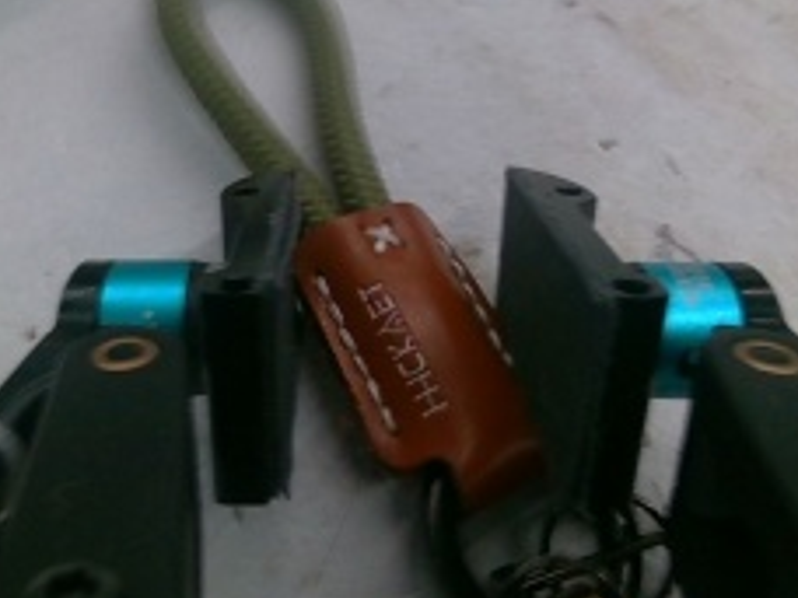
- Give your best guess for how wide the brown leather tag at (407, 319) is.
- ~2 centimeters.
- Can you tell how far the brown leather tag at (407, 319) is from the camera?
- ~9 centimeters.
